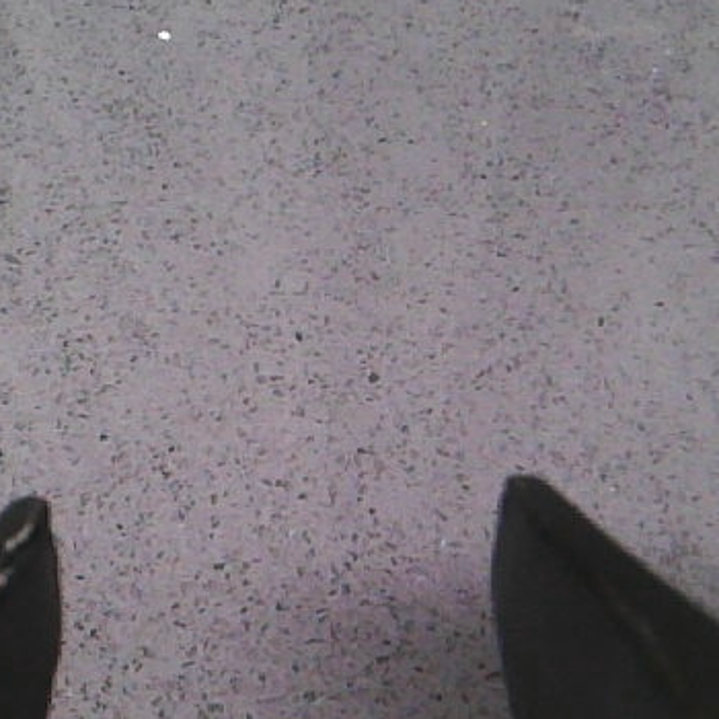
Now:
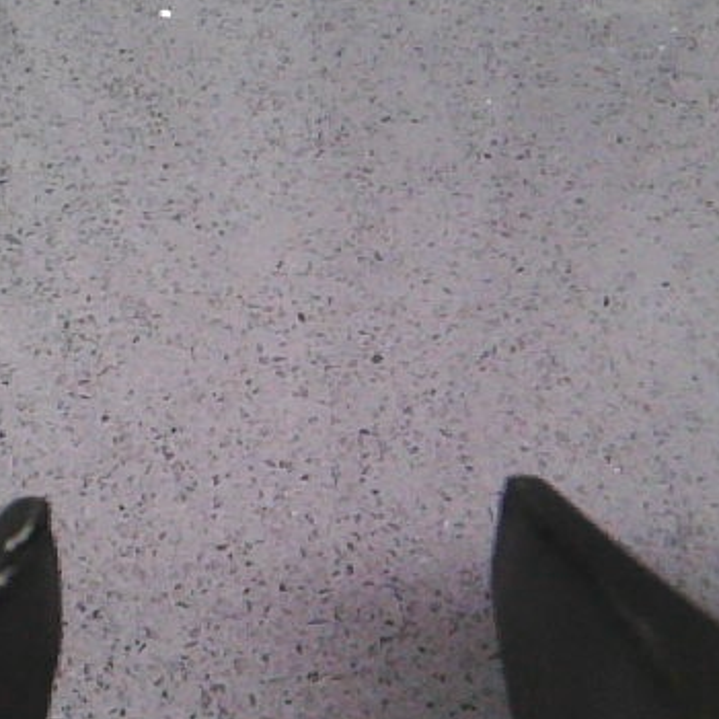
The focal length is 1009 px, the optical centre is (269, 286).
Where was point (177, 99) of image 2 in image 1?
[176, 120]
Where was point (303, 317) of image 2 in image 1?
[300, 336]
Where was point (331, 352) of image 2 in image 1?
[328, 371]
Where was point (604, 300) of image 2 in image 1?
[599, 320]
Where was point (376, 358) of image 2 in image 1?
[373, 377]
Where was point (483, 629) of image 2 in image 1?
[480, 648]
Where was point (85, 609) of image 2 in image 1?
[82, 628]
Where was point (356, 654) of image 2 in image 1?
[353, 673]
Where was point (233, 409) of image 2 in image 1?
[230, 428]
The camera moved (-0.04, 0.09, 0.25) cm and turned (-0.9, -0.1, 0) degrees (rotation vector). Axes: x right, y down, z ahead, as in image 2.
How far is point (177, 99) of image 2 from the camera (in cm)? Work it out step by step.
Match in image 1: (176, 120)
Lens distortion: small
Without the rotation = (176, 120) rotated by (0.9, 0.1, 0) degrees = (178, 104)
Shift in y = 104 − 99 = 5 px, too small to triangulate
Depth ≈ 36.1 cm
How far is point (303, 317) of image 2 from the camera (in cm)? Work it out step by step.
Match in image 1: (300, 336)
Lens distortion: small
Without the rotation = (300, 336) rotated by (0.9, 0.1, 0) degrees = (302, 320)
Shift in y = 320 − 317 = 3 px, too small to triangulate
Depth ≈ 31.1 cm
